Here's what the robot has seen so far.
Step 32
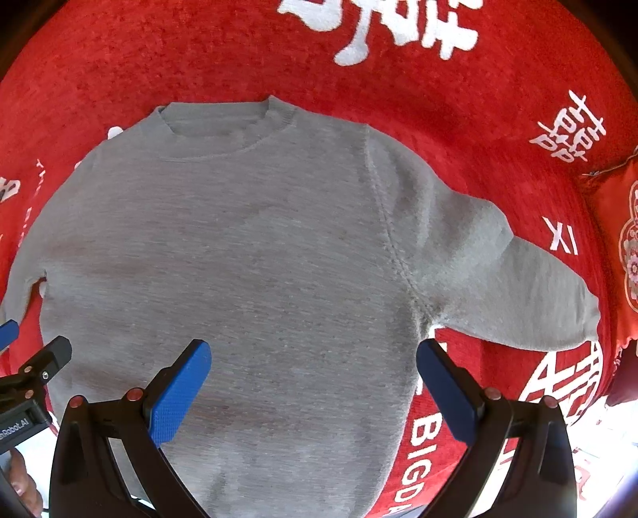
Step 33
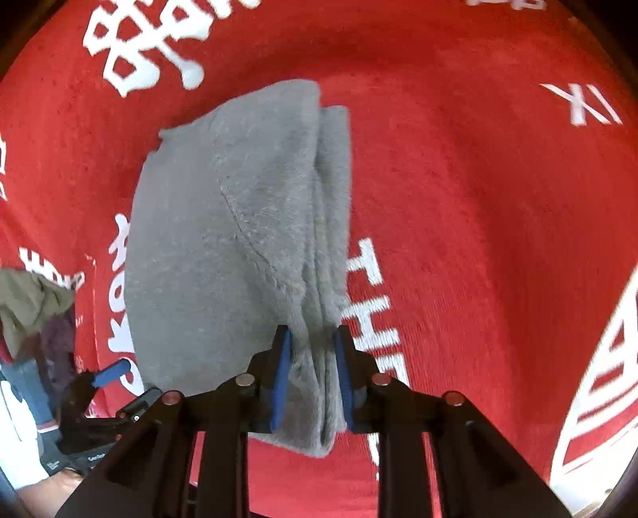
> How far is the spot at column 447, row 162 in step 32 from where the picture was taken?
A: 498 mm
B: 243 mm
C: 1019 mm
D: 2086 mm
B: 243 mm
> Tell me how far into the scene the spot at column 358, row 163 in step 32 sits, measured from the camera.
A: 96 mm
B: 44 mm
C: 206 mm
C: 206 mm
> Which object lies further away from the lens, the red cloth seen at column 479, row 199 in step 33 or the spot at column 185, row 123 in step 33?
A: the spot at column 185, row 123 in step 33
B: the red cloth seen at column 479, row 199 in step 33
A: the spot at column 185, row 123 in step 33
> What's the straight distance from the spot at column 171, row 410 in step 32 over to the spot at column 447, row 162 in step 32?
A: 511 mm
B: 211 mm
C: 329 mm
C: 329 mm
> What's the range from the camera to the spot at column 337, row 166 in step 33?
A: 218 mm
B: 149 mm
B: 149 mm
